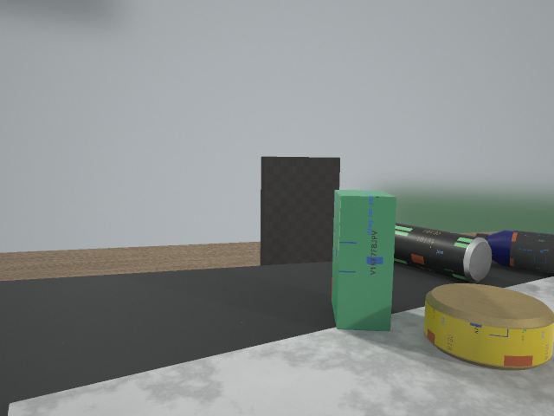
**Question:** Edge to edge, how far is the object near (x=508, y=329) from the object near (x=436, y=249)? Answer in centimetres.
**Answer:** 11.4 centimetres

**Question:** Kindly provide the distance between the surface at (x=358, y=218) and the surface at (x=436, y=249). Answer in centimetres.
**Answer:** 20.9 centimetres

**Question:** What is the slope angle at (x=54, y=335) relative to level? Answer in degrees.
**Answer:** 0°

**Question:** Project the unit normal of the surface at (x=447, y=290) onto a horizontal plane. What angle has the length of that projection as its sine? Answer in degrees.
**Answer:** 0°

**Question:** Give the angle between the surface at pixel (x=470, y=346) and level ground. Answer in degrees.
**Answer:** 90°

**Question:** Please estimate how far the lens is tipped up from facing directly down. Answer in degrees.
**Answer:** 83°

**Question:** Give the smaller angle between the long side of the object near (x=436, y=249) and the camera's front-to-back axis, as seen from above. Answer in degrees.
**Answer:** 33°

